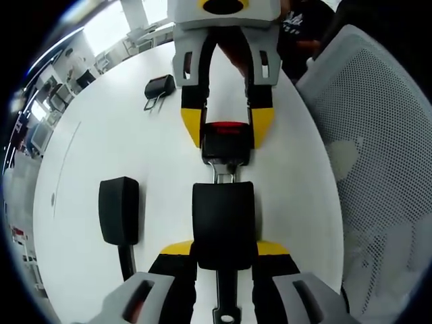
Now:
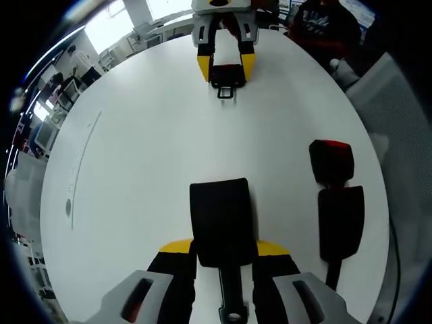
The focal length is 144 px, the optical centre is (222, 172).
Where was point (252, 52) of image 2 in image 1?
moved
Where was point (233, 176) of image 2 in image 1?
[138, 170]
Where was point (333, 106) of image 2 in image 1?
hidden
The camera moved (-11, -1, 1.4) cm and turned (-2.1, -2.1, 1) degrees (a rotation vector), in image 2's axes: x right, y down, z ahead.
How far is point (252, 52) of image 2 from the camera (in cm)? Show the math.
Same point in image 1: it moved, so can't triangulate
Estimated depth ≈ 14.9 cm
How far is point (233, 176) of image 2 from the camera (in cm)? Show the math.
Same point in image 1: (138, 170)
Lens distortion: too large to triangulate
Estimated depth ≈ 14.6 cm
